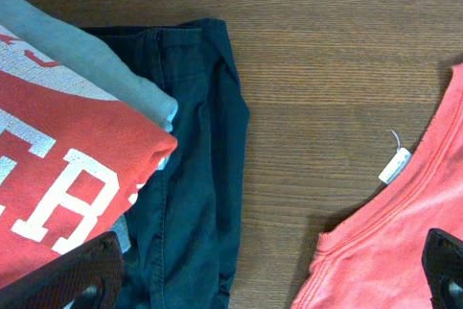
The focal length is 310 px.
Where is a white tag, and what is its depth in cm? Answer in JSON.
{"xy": [399, 161], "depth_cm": 25.3}
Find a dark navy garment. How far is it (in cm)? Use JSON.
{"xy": [183, 216], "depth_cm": 22.3}
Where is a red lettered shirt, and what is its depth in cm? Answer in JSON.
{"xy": [66, 150], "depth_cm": 16.4}
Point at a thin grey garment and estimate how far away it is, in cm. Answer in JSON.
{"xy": [61, 40], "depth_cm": 20.1}
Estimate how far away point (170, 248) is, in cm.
21.9
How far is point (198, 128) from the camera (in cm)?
24.0
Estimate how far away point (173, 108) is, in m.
0.224
